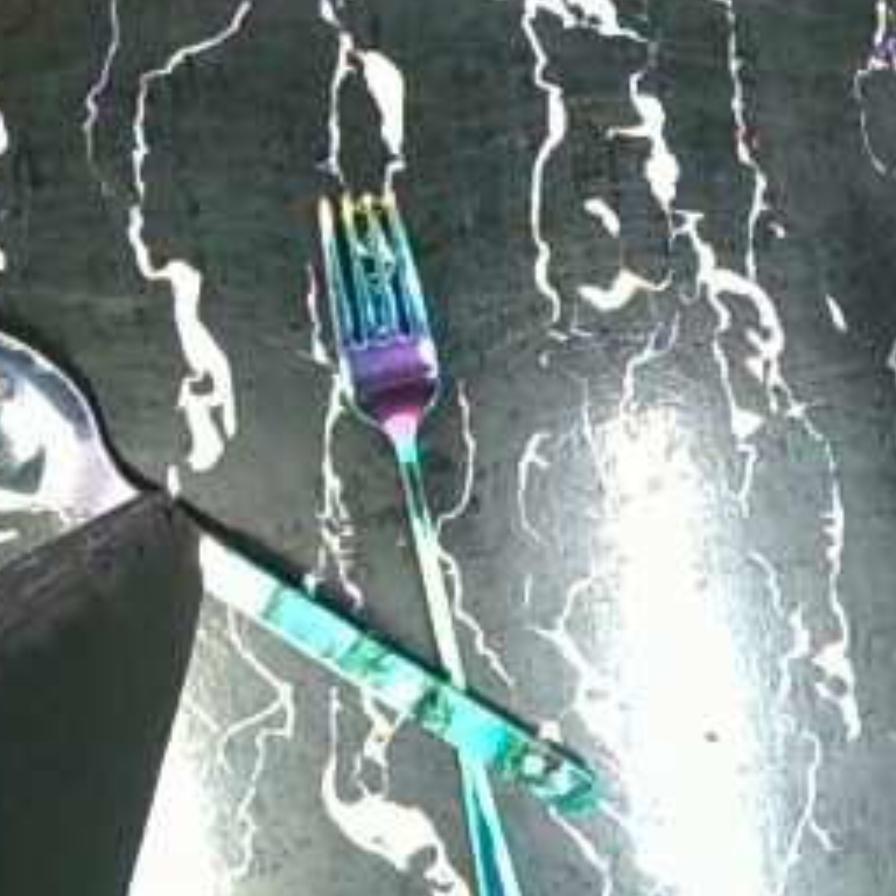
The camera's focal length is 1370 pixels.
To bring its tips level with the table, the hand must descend 21.1 cm.
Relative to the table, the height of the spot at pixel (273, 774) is 0.0 cm.
